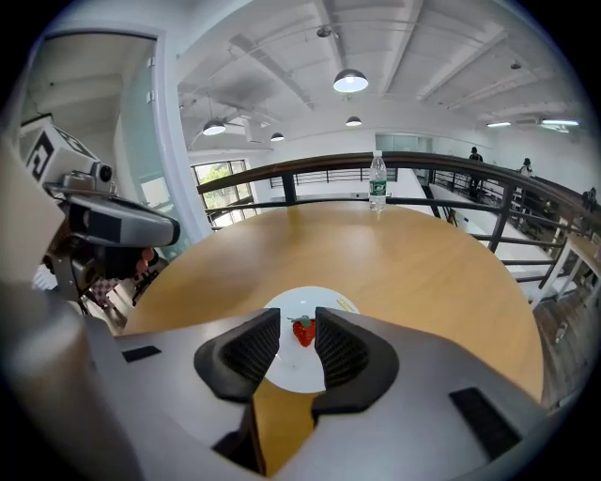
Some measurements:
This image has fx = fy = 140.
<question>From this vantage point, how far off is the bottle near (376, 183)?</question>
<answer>Roughly 46.6 centimetres.</answer>
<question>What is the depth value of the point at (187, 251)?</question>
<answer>Roughly 46.4 centimetres.</answer>
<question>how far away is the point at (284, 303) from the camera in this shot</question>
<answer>Roughly 21.1 centimetres.</answer>
